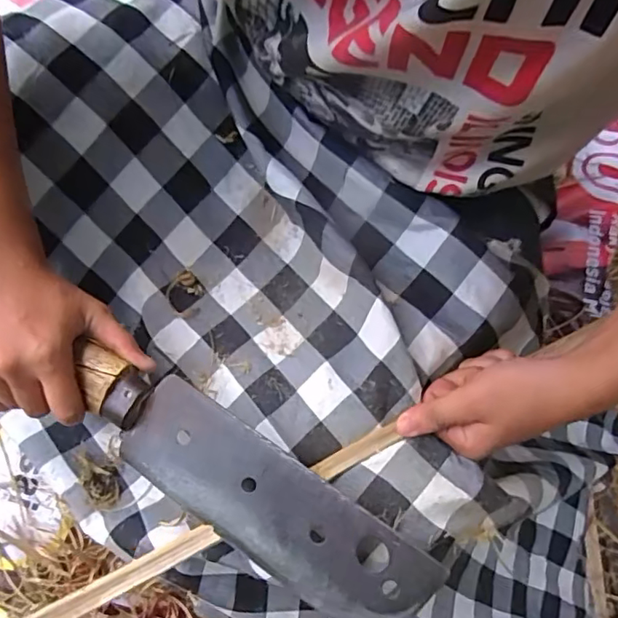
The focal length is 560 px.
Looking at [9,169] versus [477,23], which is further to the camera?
[9,169]

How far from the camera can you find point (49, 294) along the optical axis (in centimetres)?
35.2

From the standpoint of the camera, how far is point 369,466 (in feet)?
1.219

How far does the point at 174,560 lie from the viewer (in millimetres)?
337

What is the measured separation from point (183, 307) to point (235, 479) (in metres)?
0.159

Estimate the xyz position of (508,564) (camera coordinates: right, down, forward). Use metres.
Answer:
(0.174, 0.225, 0.481)

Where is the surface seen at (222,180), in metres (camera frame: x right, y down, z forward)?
(-0.071, -0.102, 0.467)

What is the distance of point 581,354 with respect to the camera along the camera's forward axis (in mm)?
353

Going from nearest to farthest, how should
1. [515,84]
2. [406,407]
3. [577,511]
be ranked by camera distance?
1. [515,84]
2. [406,407]
3. [577,511]

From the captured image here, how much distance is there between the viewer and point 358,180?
1.414 feet

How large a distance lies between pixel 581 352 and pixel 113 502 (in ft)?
1.202

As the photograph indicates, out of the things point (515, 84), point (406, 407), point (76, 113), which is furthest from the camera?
point (76, 113)

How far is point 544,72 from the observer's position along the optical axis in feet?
0.984

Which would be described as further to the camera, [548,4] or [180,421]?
[180,421]

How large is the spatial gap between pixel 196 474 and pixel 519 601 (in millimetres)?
324

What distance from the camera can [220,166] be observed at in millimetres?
467

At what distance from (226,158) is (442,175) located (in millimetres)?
170

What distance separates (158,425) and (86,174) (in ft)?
0.693

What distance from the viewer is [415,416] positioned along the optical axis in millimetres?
376

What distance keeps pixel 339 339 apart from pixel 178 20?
0.288 meters

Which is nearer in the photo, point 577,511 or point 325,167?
point 325,167

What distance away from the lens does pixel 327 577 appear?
331 millimetres

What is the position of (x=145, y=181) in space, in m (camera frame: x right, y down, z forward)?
(-0.130, -0.098, 0.453)
